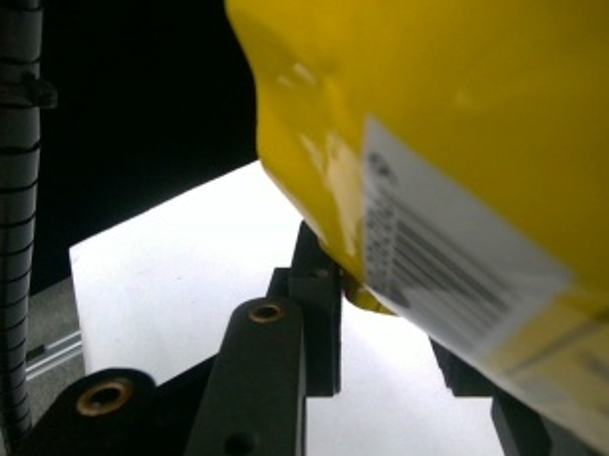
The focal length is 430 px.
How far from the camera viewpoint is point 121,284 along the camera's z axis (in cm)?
32.0

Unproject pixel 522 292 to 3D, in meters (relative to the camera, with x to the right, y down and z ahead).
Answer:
(0.031, 0.009, 0.058)

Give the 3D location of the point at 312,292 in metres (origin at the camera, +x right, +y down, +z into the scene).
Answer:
(0.002, 0.013, 0.085)

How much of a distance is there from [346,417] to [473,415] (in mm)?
61

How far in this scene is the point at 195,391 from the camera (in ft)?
0.238

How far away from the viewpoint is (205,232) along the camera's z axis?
0.338 metres

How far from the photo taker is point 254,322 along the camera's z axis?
76 mm

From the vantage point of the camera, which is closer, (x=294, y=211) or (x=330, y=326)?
(x=330, y=326)

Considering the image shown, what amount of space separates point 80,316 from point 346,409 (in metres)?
0.199

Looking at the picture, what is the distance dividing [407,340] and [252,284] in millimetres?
109

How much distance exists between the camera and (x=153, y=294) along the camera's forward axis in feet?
0.999

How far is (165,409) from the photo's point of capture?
0.069 m

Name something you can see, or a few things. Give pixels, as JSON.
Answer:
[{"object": "barcoded bag", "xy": [544, 115]}]

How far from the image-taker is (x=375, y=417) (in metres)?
0.208

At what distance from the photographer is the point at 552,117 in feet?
0.146

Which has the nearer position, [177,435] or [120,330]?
[177,435]

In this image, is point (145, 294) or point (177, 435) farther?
point (145, 294)

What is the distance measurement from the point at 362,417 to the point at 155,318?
0.151 metres
